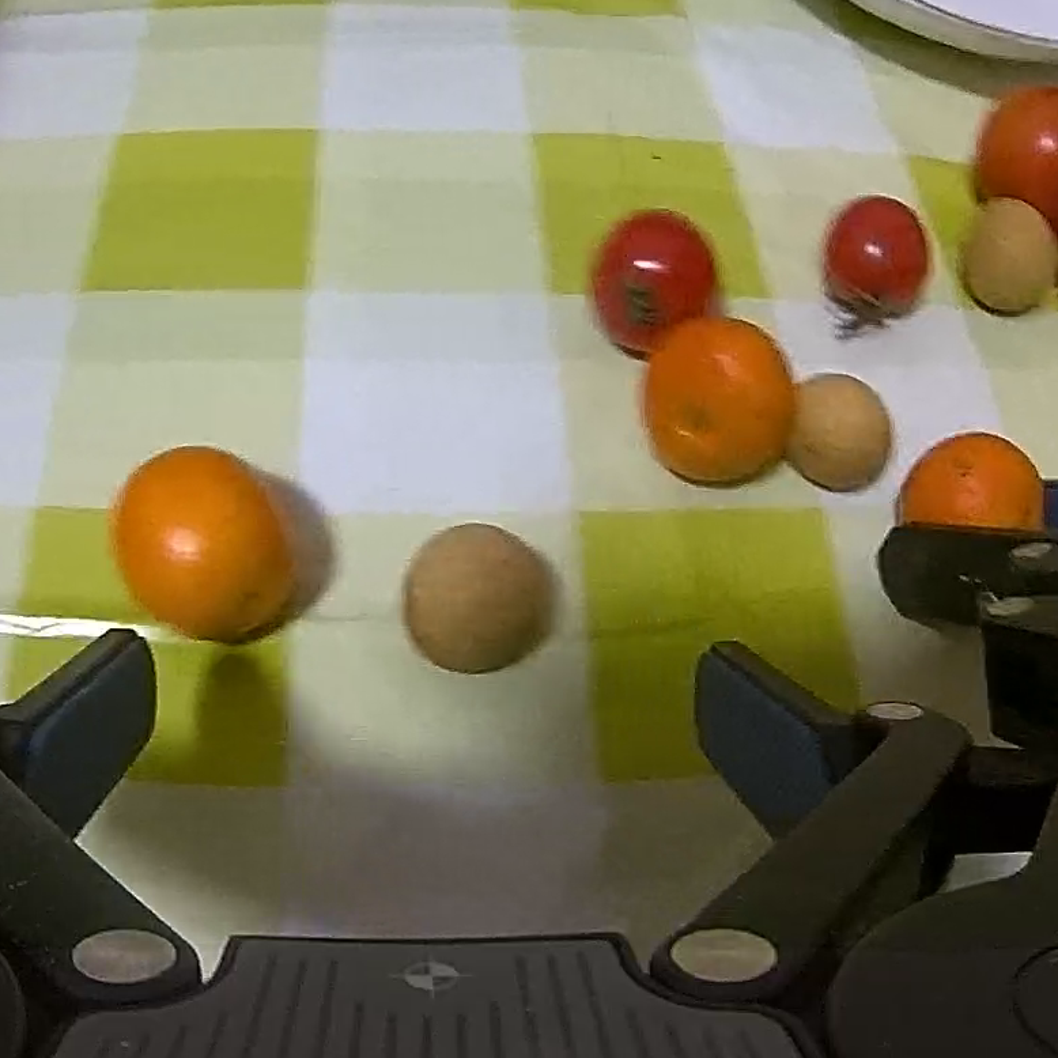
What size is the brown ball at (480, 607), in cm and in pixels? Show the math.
Physical size ≈ 2.8 cm
Opposite edges: (480, 524), (480, 675)
Size in the image = 675 − 524 = 151 px
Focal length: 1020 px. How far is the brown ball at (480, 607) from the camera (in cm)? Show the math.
Depth = focal length × physical size / size in the image = 1020 × 2.8 / 151 = 18.9 cm
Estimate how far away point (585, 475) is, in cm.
21.4
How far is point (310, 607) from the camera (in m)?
0.195
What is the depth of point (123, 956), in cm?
6.1
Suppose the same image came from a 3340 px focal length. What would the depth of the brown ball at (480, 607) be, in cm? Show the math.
Depth = focal length × physical size / size in the image = 3340 × 2.8 / 151 = 61.9 cm
